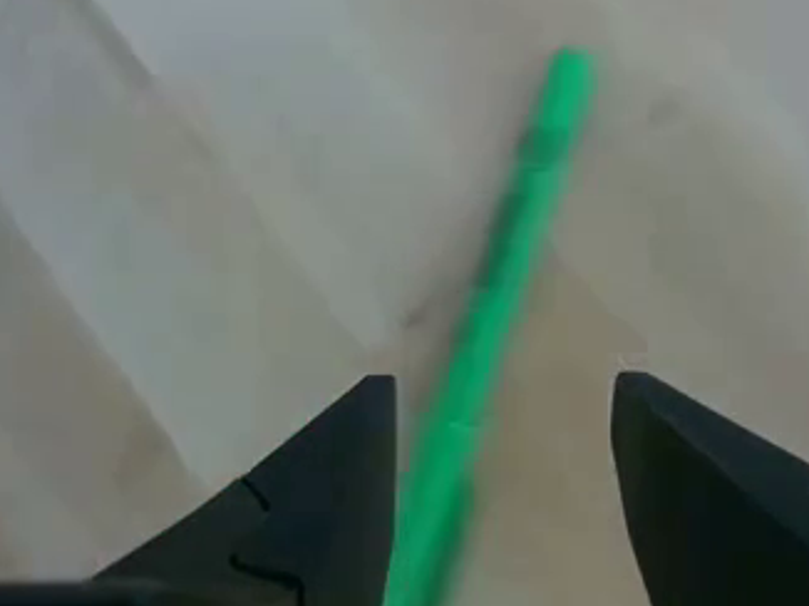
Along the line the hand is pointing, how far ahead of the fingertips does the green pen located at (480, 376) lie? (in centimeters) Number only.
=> 4.6
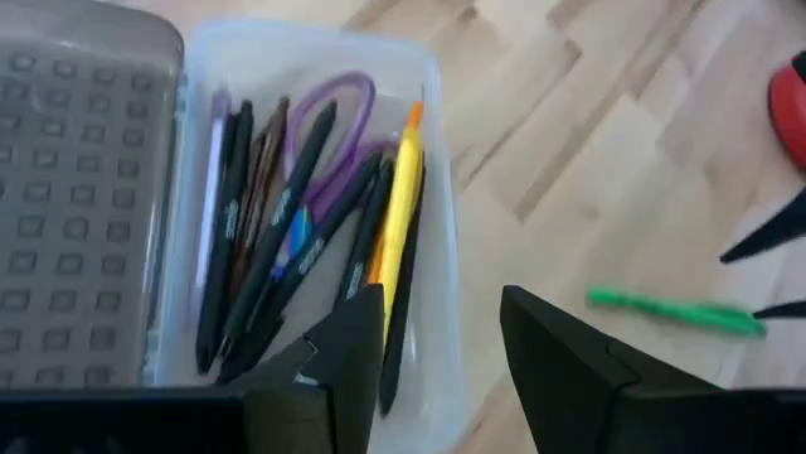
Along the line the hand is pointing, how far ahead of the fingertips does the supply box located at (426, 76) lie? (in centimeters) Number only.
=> 19.8
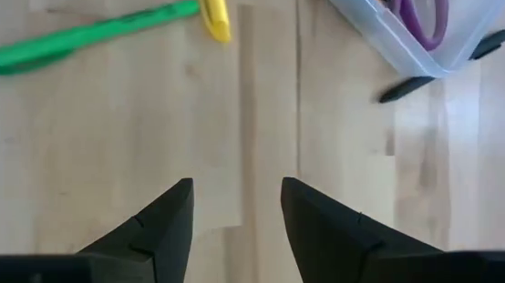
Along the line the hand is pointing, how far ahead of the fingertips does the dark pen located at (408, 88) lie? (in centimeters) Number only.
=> 14.2
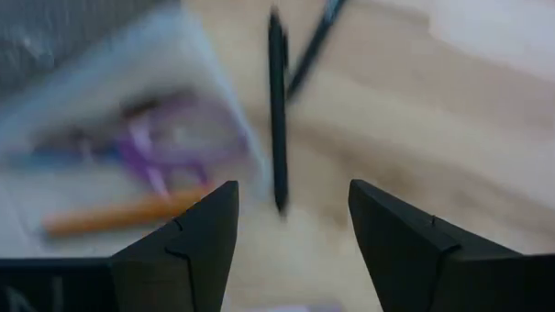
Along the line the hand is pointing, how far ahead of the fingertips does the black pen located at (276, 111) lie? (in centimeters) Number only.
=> 11.4
